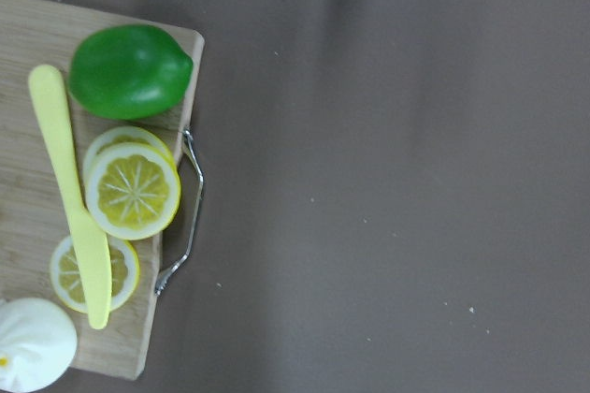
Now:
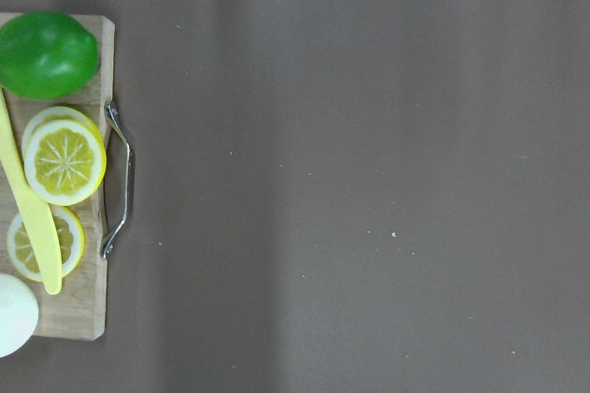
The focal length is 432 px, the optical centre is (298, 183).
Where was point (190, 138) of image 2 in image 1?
[269, 177]
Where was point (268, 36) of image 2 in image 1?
[374, 80]
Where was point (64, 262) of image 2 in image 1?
[113, 295]
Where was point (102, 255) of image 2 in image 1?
[156, 292]
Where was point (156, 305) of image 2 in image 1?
[204, 349]
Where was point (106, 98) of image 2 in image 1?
[184, 123]
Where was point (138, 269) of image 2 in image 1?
[190, 308]
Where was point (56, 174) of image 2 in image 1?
[122, 204]
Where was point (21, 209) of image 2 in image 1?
[74, 233]
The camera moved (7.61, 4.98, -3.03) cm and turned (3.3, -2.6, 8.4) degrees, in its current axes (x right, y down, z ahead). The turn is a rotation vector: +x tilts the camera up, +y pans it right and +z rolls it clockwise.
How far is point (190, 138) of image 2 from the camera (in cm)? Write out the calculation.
Same point in image 1: (269, 177)
Lens distortion: small
With the camera's turn undone = (269, 177) rotated by (-3.3, 2.6, -8.4) degrees = (290, 205)
Shift in x = 290 - 190 = 100 px
Pixels from centre = 290 - 298 = -8 px
Depth = (focal length * move right - pixels from centre * move ahead) / shift = (432 * 7.61 - (-8) * (-3.03)) / 100 = (3287.52 - 24.24) / 100 = 3263.28 / 100 = 32.6 cm
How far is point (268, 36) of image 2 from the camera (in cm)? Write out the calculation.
Same point in image 1: (374, 80)
Lens distortion: small
With the camera's turn undone = (374, 80) rotated by (-3.3, 2.6, -8.4) degrees = (379, 94)
Shift in x = 379 - 268 = 111 px
Pixels from centre = 379 - 298 = 81 px
Depth = (focal length * move right - pixels from centre * move ahead) / shift = (432 * 7.61 - 81 * (-3.03)) / 111 = (3287.52 - (-245.43)) / 111 = 3532.95 / 111 = 31.8 cm
